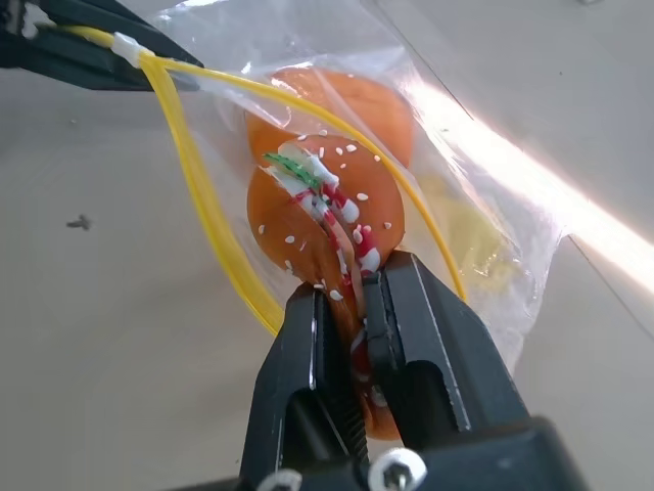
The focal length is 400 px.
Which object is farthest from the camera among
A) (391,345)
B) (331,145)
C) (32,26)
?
(32,26)

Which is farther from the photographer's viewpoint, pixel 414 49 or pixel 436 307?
pixel 414 49

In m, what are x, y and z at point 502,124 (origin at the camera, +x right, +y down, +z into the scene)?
(0.138, -0.093, 0.307)

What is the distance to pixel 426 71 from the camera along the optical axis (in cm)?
28.6

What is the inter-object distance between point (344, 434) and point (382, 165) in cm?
5.7

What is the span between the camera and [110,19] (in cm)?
14.7

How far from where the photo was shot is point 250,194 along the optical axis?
0.300ft

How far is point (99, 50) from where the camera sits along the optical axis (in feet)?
0.49

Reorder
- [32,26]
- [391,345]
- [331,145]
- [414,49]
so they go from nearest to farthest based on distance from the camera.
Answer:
[391,345], [331,145], [32,26], [414,49]

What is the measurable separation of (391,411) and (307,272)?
0.097 feet

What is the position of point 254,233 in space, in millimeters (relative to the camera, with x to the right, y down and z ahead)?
(-15, -3, 89)

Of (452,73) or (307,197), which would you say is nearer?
(307,197)

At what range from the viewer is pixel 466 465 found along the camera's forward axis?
0.164 ft

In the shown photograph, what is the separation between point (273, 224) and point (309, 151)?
1.8cm

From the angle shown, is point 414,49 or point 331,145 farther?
point 414,49

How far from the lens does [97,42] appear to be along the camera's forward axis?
0.15 metres

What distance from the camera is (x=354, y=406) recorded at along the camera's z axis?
0.07 meters

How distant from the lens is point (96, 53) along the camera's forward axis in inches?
5.91

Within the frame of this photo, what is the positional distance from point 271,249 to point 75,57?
12.6 centimetres

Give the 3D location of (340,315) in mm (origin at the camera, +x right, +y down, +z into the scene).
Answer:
(4, 13, 75)

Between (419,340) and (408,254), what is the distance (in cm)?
2.3

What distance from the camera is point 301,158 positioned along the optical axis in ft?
0.28
